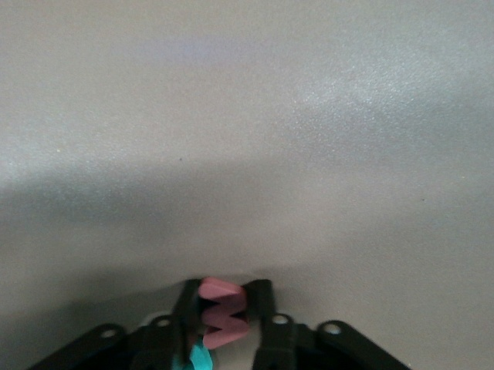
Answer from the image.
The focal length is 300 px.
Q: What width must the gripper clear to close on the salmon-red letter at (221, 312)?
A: 22 mm.
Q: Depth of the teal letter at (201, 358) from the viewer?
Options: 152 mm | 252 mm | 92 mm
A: 152 mm
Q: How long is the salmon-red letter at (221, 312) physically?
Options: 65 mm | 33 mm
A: 33 mm
